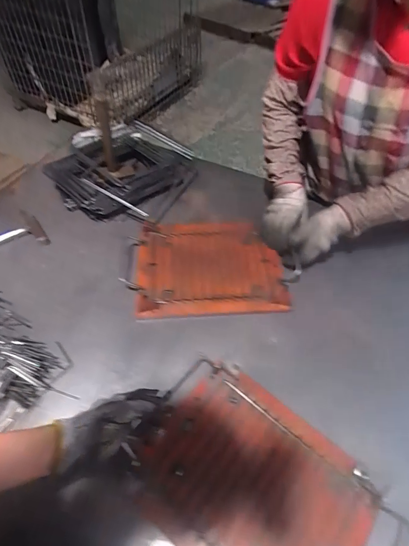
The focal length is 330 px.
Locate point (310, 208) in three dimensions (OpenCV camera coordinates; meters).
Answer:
(0.290, -0.175, 0.895)

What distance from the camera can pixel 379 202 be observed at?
633 mm

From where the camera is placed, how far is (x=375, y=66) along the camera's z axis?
0.530 meters

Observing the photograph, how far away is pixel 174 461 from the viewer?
1.547 feet

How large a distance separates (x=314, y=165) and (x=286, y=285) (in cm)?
29.3

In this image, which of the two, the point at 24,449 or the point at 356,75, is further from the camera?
the point at 356,75

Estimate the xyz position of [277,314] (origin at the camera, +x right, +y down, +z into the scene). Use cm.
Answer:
(14.3, 8.2, 64.7)

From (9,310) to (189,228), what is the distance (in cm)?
39.9

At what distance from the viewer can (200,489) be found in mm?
455

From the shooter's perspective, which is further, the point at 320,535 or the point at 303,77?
the point at 303,77

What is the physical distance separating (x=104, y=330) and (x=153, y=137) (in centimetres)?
55.3

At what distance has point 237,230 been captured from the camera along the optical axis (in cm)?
77.6

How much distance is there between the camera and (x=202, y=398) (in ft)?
1.762

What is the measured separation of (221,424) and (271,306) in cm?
24.2

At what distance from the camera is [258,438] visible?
1.628ft

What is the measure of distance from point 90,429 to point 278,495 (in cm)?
27.5

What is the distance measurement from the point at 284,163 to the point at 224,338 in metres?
0.412

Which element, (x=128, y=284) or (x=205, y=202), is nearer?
(x=128, y=284)

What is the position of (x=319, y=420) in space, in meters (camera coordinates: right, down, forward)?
(0.189, 0.242, 0.541)

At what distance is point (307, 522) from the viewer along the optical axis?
0.440 metres

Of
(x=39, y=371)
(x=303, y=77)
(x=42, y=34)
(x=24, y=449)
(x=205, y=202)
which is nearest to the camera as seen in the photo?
(x=24, y=449)

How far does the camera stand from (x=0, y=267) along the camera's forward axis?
0.686m

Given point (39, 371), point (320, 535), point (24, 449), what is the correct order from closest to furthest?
point (24, 449) < point (320, 535) < point (39, 371)
